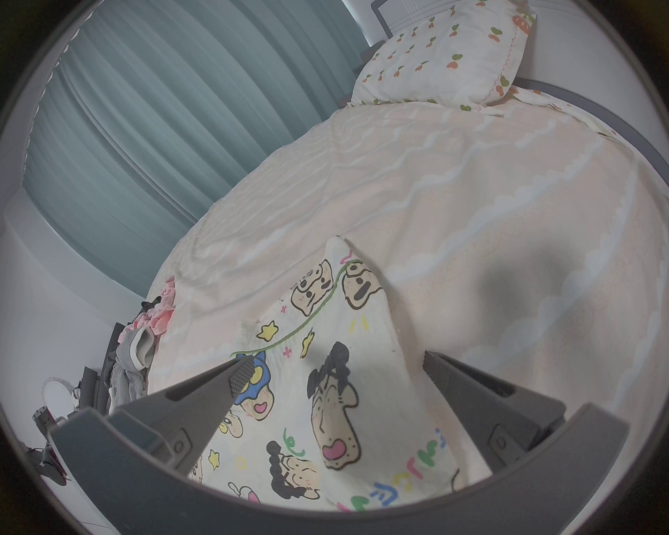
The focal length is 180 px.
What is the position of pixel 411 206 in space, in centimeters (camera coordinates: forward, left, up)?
(15.2, -7.1, 5.6)

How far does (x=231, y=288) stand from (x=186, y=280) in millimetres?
295

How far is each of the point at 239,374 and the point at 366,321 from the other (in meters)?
0.071

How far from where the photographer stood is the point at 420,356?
0.090 meters

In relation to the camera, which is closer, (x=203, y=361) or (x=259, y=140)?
(x=203, y=361)

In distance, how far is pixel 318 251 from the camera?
0.581ft

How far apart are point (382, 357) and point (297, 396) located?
7.6 cm

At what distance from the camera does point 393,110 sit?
333 millimetres

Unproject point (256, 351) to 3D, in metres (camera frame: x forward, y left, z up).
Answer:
(0.149, 0.071, -0.077)

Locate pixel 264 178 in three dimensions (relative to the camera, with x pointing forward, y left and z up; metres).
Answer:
(0.538, 0.232, 0.295)

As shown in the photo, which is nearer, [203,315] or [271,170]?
[203,315]

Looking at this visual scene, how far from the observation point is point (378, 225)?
0.522ft

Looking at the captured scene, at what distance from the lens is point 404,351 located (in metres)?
0.096

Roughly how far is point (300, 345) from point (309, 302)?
0.037 m

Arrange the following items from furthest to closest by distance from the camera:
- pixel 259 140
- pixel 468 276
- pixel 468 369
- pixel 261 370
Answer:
pixel 259 140, pixel 261 370, pixel 468 276, pixel 468 369

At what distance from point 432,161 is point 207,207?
4.930 feet

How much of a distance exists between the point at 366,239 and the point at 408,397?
124mm

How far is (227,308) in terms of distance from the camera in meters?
0.204

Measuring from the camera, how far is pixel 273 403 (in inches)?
4.50

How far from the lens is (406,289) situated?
116mm

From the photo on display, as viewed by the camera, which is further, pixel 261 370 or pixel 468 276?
pixel 261 370

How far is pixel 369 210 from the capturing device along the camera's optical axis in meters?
0.177

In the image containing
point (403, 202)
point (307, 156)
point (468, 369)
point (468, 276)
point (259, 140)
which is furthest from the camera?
point (259, 140)
